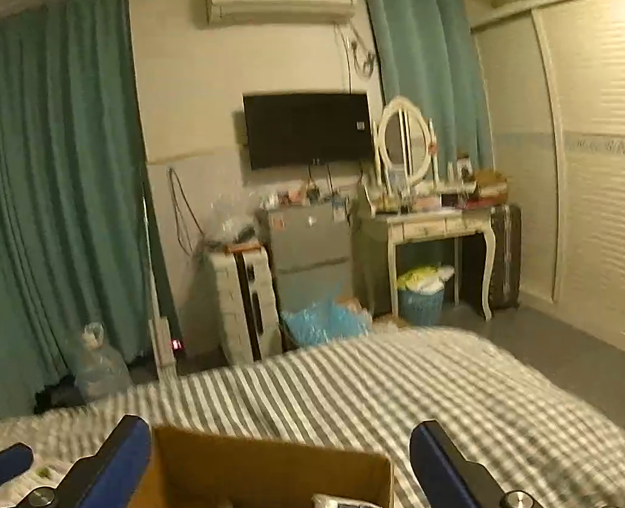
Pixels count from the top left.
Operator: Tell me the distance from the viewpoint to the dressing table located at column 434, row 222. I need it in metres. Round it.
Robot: 2.0
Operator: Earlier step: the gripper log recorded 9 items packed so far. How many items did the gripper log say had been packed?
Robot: 9 items
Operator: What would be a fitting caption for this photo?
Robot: A gripper's view over a bed in a lived-in bedroom with teal curtains and a vanity table.
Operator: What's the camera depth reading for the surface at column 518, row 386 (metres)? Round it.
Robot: 0.4
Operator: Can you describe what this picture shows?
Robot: It shows a bedroom with a checked bedspread and a cardboard box in front of the gripper, and a wall-mounted TV, a small fridge, a dressing table with an oval mirror, teal curtains and a pale wardrobe behind.
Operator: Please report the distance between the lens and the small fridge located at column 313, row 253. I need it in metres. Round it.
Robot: 1.8
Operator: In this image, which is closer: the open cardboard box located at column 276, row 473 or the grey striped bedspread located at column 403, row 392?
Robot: open cardboard box
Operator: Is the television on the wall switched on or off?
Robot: The television looks switched off, with a dark screen.
